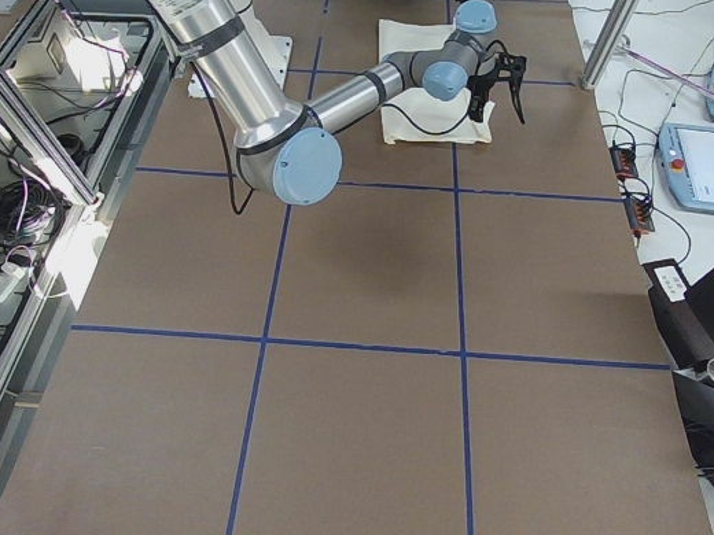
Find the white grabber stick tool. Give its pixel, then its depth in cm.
(624, 44), 166.6 cm
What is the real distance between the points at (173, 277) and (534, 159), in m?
0.91
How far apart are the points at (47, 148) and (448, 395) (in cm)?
165.1
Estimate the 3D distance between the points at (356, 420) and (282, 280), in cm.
32.6
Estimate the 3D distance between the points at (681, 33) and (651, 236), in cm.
90.4
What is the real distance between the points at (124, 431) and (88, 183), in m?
1.48
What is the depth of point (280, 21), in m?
1.61
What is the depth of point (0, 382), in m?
1.67
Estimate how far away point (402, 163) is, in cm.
128.0
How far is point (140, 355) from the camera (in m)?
1.00
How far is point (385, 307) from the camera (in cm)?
105.8
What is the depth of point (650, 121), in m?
1.51
